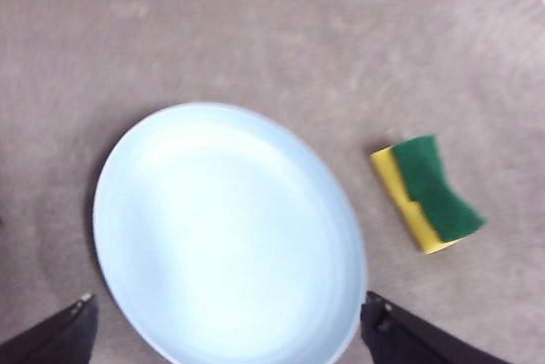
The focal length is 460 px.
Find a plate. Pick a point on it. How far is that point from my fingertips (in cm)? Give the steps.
Where the fingertips would meet: pixel (230, 309), depth ≈ 13.3 cm
Plate: pixel (226, 230), depth ≈ 32.8 cm
Forward = object depth - fingertip depth = 32.8 - 13.3 = 19.5 cm
Right of the fingertips ≈ -0.3 cm
Down from the fingertips ≈ -1.7 cm
Total distance = √(forward² + right² + down²) = √(19.5² + (-0.3)² + (-1.7)²) = 19.6 cm
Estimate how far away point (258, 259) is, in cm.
33.0
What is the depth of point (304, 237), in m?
0.357
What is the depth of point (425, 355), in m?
0.097
